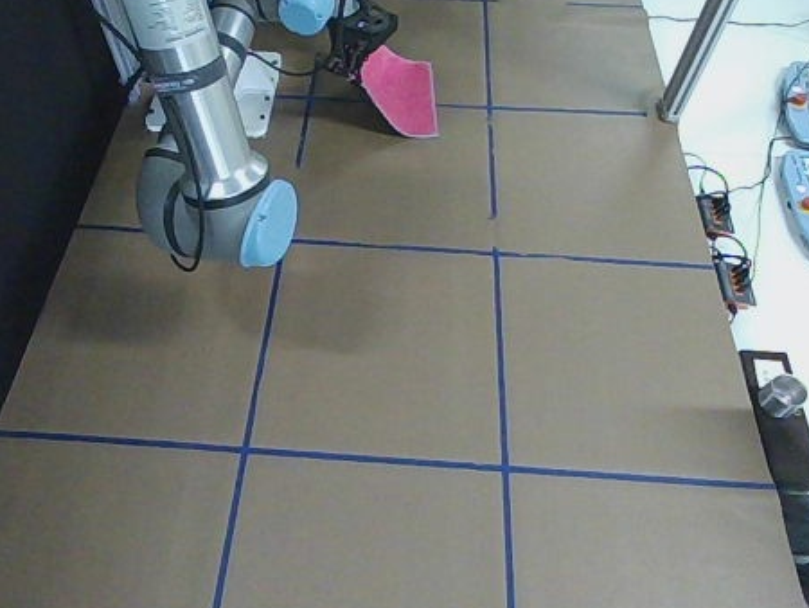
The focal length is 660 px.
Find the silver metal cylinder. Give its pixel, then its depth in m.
(781, 396), 1.081 m
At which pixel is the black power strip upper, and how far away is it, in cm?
(714, 207), 138.1 cm
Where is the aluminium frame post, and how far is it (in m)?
(716, 24), 1.233 m
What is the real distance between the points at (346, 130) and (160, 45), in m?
0.740
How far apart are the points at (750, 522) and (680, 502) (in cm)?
9.8
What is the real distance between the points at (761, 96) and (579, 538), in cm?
125.6
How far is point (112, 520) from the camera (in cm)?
96.3
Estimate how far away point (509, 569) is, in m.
0.928
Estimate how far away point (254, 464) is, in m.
1.009
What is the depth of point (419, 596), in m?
0.908
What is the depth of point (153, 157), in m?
0.930
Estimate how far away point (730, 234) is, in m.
1.376
